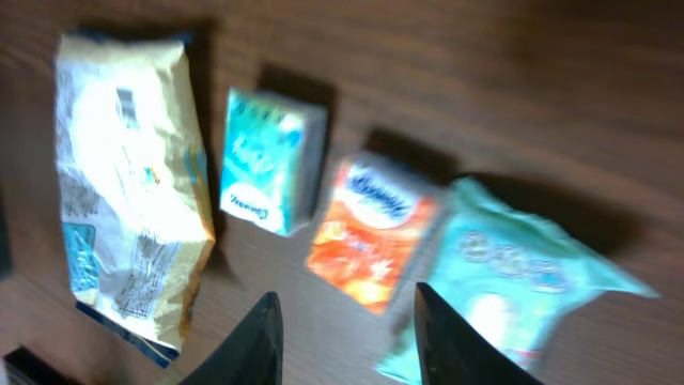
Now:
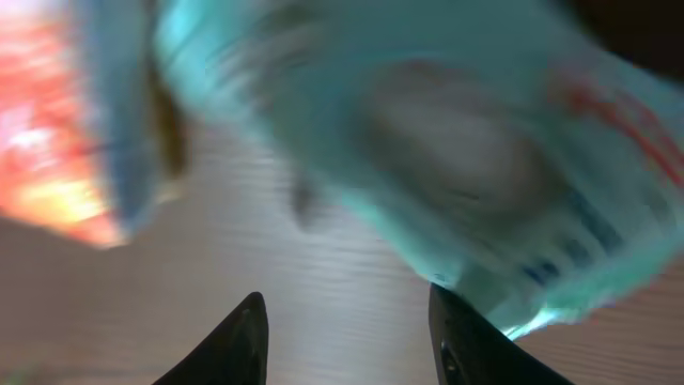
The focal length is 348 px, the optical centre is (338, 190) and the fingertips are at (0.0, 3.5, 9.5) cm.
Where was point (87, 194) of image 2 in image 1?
[385, 292]
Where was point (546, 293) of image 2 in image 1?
out of view
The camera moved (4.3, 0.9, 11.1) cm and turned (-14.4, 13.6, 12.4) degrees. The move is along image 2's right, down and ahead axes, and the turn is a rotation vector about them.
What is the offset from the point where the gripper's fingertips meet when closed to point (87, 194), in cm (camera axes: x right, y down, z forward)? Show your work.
In image 1: (385, 292)
Lens distortion: small
Without the rotation = (385, 292) rotated by (14.4, -13.6, -12.4) degrees = (313, 199)
Disparity in x = 313 - 87 = 226 px
Pixels from centre = 313 - 338 = -25 px
Depth = (focal length × move right - pixels from centre × move ahead) / disparity = (348 × 4.3 - (-25) × 11.1) / 226 = (1496.4 - (-277.5)) / 226 = 1773.9 / 226 = 7.8 cm
Right of the camera = (x - centre x) × depth / focal length = (87 - 338) × 7.8 / 348 = -5.6 cm
Down from the camera = (y - centre y) × depth / focal length = (194 - 190) × 7.8 / 348 = 0.1 cm
Offset = (right, down, depth) - fingertips = (-5.6, 0.1, 7.8) - (0.0, 3.5, 9.5) = (-5.6, -3.4, -1.7) cm
Between the fingers? no
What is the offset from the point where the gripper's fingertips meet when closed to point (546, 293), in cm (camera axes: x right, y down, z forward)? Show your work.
In image 1: out of view, so can't triangulate
Depth by eye ≈ 10.6 cm
Right of the camera = (x - centre x) × depth / focal length = (546 - 338) × 10.6 / 348 = 6.3 cm
Down from the camera = (y - centre y) × depth / focal length = (293 - 190) × 10.6 / 348 = 3.1 cm
Offset = (right, down, depth) - fingertips = (6.3, 3.1, 10.6) - (0.0, 3.5, 9.5) = (6.3, -0.4, 1.1) cm
Between the fingers? no
